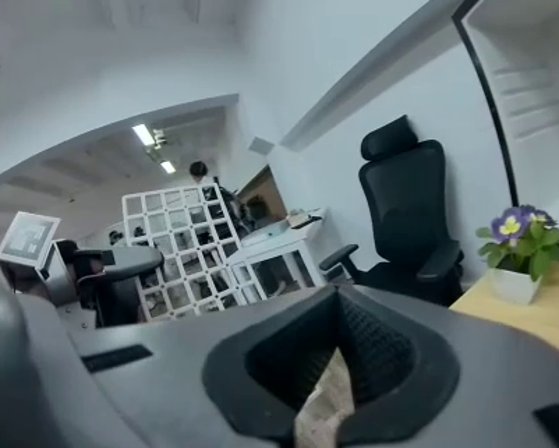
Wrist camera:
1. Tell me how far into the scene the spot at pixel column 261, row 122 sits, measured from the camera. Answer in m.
approx. 1.92 meters
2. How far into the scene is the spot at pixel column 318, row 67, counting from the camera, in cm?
approx. 101 centimeters
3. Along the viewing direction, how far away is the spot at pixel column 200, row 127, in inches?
approx. 163 inches
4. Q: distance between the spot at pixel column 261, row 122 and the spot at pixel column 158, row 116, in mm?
approx. 998 millimeters
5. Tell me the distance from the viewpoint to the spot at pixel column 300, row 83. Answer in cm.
approx. 122 centimeters
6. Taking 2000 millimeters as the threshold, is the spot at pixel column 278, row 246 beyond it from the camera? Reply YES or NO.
NO
